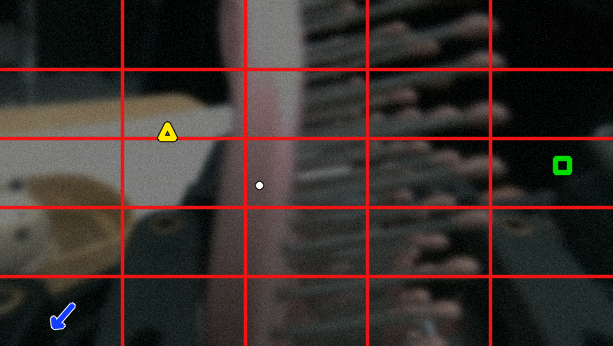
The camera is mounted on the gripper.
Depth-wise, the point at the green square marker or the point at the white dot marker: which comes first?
the point at the white dot marker

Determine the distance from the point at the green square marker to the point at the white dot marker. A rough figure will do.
1159 mm

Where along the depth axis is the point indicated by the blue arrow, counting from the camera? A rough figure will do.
61 mm

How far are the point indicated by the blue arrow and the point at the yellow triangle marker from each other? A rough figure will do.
433 mm

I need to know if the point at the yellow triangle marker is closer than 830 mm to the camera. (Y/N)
Y

